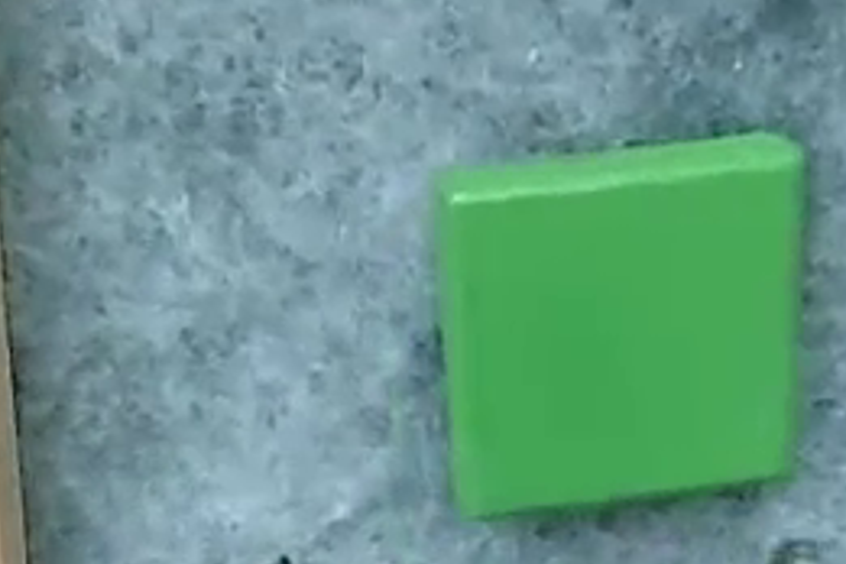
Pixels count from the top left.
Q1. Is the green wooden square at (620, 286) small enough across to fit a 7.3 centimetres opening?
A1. Yes.

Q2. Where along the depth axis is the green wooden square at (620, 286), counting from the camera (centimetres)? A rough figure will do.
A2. 15 centimetres.

